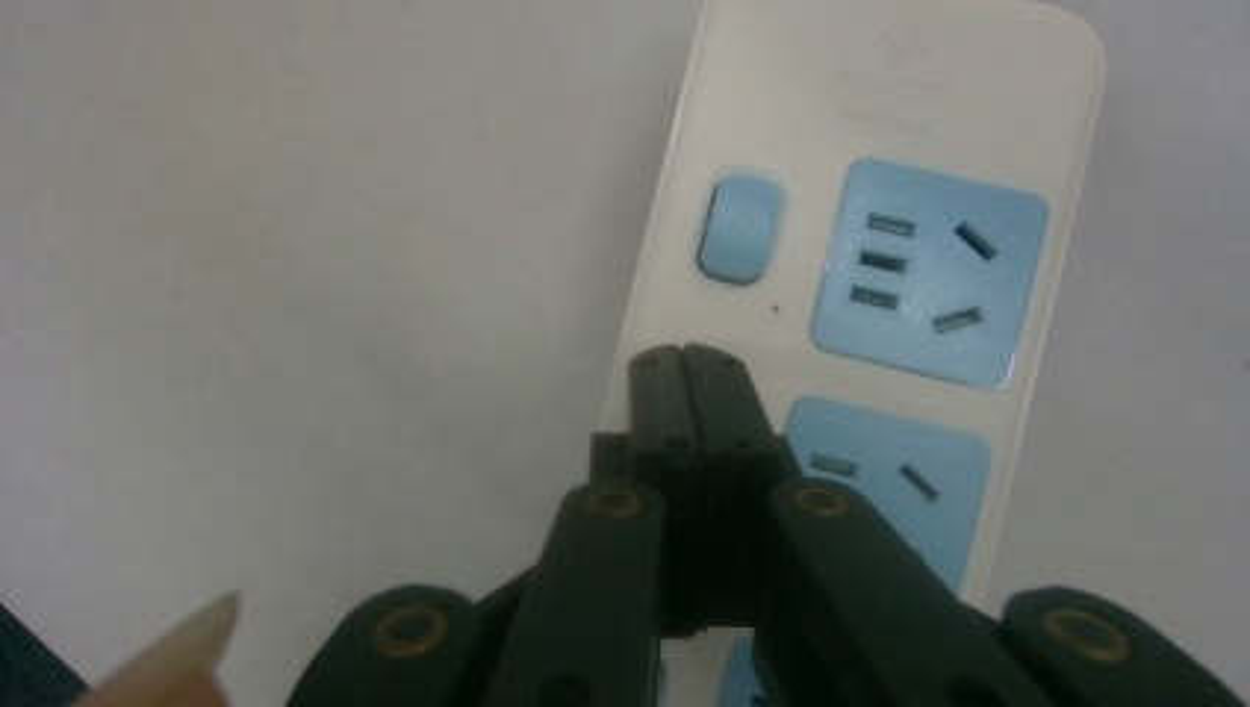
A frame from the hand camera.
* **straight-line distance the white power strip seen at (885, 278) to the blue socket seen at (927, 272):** 7 millimeters
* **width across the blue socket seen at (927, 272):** 34 millimeters
